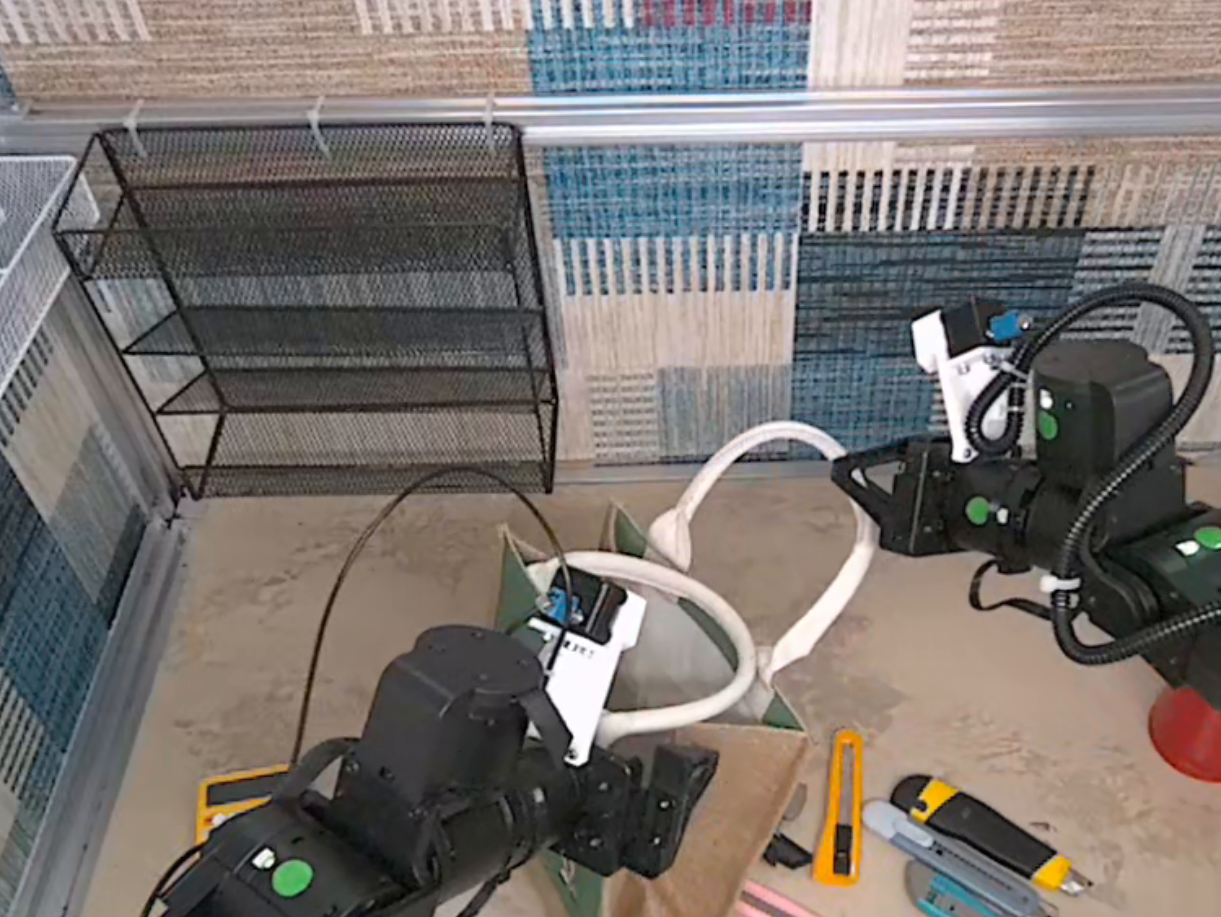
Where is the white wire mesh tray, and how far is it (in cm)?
(4, 230), 93.7 cm
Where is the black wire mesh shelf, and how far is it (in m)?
(292, 307), 1.114 m
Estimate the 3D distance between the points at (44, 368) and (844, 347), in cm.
71.2
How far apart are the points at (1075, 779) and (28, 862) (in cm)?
86.9
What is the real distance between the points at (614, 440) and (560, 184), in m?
0.286
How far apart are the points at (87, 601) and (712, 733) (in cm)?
69.3
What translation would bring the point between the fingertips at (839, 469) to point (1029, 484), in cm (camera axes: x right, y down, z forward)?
9.2, 2.0, -11.8
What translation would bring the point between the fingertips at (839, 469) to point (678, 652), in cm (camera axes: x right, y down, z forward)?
-10.5, 12.1, 7.0
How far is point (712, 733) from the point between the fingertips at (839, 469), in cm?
18.9
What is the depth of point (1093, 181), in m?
1.037
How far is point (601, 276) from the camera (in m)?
1.102
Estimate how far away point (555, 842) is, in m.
0.608
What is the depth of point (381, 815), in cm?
51.8
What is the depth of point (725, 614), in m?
0.812
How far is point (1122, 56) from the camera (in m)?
0.947
